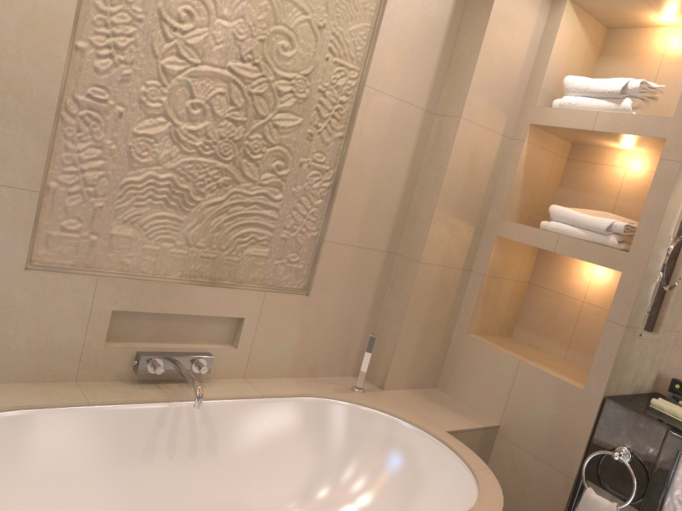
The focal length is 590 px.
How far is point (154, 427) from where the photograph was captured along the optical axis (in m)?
1.95

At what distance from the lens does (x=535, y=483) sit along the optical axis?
244 centimetres

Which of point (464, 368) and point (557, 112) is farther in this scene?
point (464, 368)

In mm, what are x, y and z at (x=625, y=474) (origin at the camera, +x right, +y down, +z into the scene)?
(1050, 807, 2178)

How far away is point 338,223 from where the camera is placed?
2432 mm

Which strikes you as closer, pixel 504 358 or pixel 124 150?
pixel 124 150

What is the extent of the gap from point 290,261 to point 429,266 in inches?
25.5

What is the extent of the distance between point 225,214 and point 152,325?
472 mm

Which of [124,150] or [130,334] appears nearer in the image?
[124,150]

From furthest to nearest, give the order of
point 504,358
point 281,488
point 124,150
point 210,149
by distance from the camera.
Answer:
point 504,358, point 281,488, point 210,149, point 124,150

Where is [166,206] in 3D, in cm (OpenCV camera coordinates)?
(-59, -17, 200)

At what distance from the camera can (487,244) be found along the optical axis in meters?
2.76

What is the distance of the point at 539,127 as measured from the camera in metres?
2.69

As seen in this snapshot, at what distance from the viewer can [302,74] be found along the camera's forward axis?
2.18 metres

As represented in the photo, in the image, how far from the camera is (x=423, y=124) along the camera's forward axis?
8.46ft

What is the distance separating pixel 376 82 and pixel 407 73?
0.17 m

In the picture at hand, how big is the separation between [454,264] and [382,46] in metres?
1.01

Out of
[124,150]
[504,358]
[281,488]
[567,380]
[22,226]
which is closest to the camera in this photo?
[22,226]

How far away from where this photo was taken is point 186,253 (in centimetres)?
208

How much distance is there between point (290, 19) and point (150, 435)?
150 cm

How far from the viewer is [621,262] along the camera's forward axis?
2.28 metres

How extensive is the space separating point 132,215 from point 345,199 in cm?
86

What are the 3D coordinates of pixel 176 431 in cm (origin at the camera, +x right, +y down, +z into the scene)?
(-56, 60, 200)
